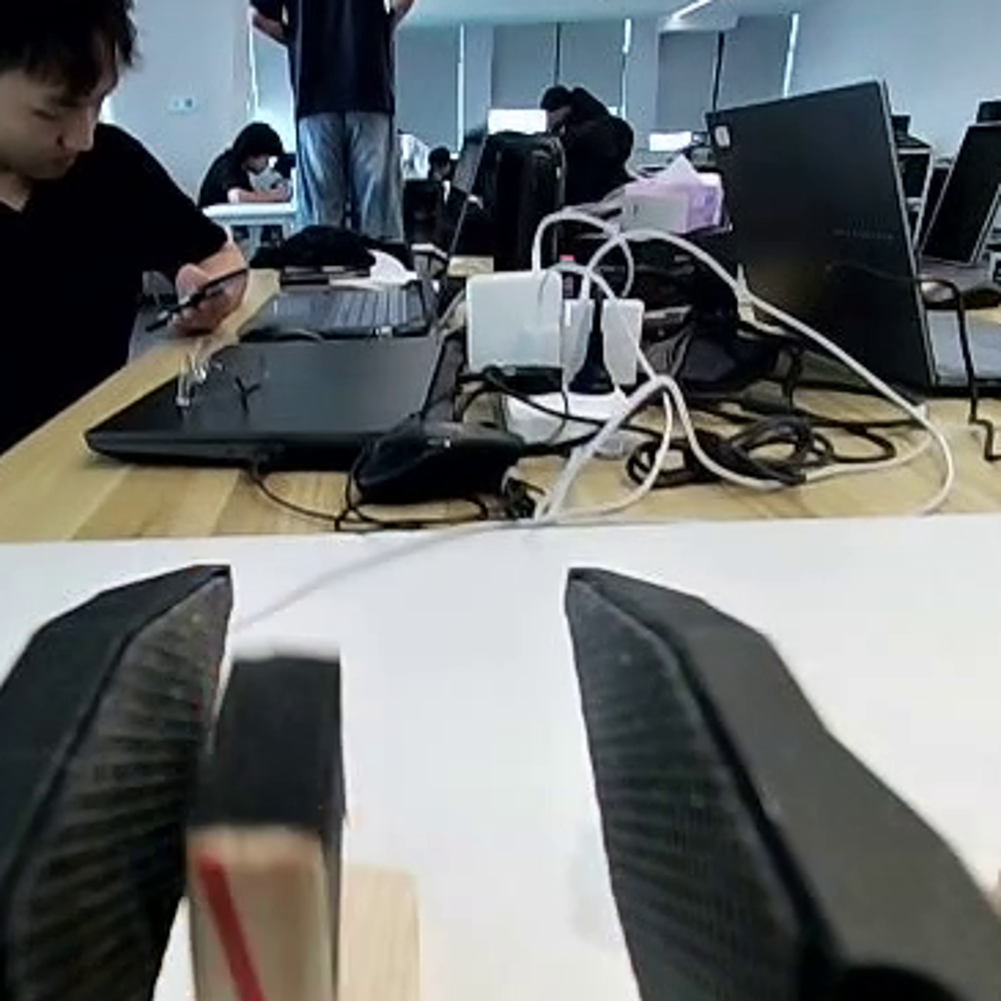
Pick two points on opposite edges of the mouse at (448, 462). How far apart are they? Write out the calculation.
True span ≈ 10.1 cm
Edges: (357, 462), (516, 462)
Apparent span = 516 - 357 = 159 px
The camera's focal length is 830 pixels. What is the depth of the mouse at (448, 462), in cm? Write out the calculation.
Distance = focal length · true span / apparent span = 830 · 10.1 / 159 = 52.7 cm
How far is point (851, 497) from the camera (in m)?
0.507
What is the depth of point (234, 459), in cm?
58.0
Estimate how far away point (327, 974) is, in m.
0.072
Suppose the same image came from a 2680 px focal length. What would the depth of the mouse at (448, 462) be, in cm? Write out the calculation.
Distance = focal length · true span / apparent span = 2680 · 10.1 / 159 = 170.2 cm
